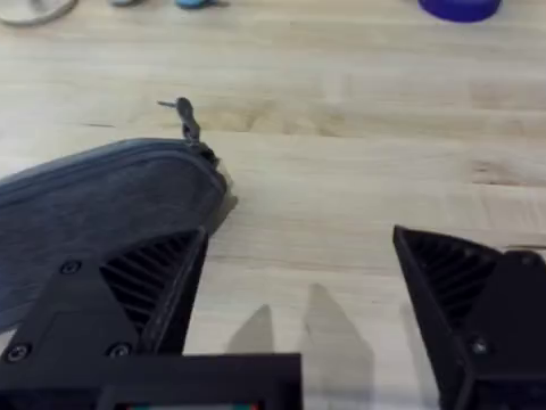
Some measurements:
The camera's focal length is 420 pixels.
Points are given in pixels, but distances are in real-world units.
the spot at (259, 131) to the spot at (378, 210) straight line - 14 cm
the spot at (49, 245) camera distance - 29 cm
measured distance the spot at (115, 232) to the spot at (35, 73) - 28 cm
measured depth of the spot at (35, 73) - 47 cm
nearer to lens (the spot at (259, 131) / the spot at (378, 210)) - the spot at (378, 210)
